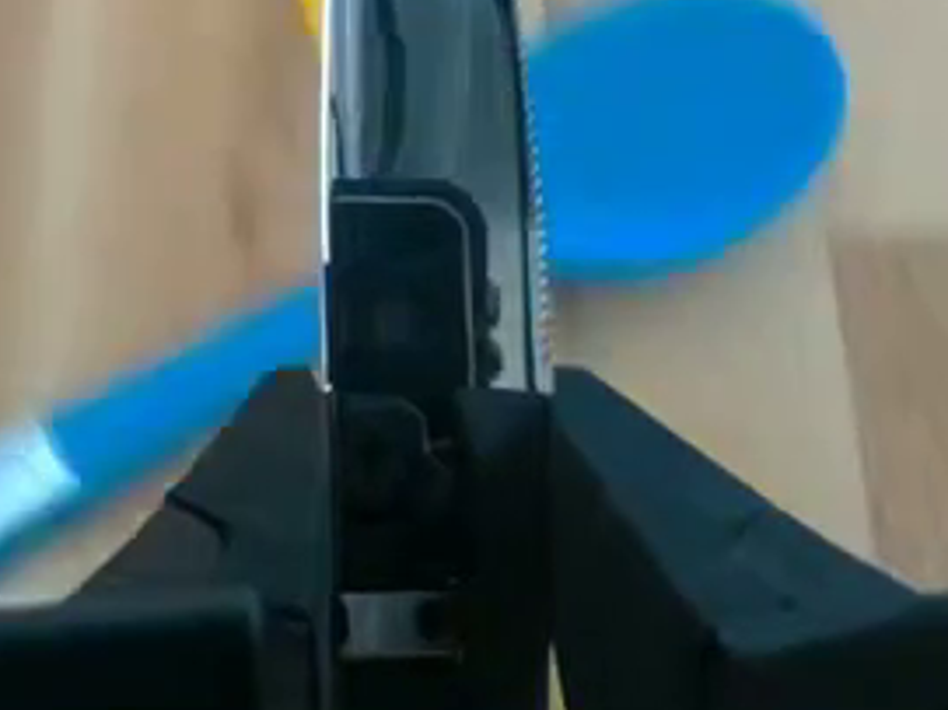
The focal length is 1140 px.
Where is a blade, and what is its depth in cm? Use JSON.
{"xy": [439, 302], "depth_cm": 9.4}
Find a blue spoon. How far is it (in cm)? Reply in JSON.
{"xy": [687, 82], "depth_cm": 17.5}
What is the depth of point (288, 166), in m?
0.191
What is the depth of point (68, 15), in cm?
20.1
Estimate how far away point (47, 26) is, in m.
0.201
